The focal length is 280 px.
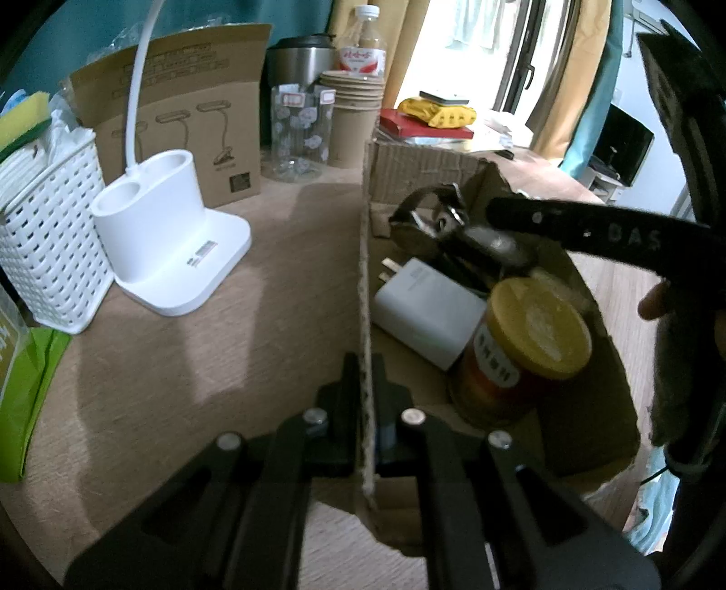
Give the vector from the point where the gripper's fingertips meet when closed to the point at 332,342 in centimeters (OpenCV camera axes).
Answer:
(-1.6, -0.6, 3.1)

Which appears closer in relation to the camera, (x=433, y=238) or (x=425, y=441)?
(x=425, y=441)

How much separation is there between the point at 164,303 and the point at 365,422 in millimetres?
148

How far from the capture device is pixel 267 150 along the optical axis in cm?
32.2

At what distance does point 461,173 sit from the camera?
0.231 meters

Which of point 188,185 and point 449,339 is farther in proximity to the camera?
point 188,185

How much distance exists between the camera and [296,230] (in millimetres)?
225

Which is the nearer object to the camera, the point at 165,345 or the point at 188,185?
the point at 165,345

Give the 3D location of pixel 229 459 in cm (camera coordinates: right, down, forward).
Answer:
(-3.4, 4.3, 5.7)

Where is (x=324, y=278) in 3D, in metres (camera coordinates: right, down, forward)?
(-0.025, -0.010, 0.194)

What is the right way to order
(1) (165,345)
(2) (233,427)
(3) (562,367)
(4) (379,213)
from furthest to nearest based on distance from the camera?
(4) (379,213), (1) (165,345), (2) (233,427), (3) (562,367)

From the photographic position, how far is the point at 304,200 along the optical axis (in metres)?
0.257

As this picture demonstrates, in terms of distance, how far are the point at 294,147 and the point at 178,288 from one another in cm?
17.7

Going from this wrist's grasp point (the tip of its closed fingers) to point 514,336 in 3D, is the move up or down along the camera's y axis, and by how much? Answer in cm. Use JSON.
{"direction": "up", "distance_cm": 1.8}

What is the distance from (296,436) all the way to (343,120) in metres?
0.300

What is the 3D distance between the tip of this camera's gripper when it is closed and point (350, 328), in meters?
0.042

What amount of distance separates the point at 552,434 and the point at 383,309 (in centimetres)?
12.9

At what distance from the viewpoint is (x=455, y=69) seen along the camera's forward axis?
26.52 inches

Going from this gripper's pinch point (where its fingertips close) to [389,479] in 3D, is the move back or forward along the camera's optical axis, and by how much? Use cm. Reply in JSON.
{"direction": "back", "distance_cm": 1.9}

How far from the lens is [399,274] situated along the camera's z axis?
16.1 cm

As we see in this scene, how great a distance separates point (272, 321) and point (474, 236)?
138mm

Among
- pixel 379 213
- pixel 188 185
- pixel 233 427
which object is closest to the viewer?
pixel 233 427

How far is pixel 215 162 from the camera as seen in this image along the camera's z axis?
8.10 inches

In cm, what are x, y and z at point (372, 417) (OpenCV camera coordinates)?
(0.4, 3.8, 7.8)

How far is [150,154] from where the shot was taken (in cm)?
15.9

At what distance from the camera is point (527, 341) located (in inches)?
3.67

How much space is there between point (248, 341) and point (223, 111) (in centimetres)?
18.9
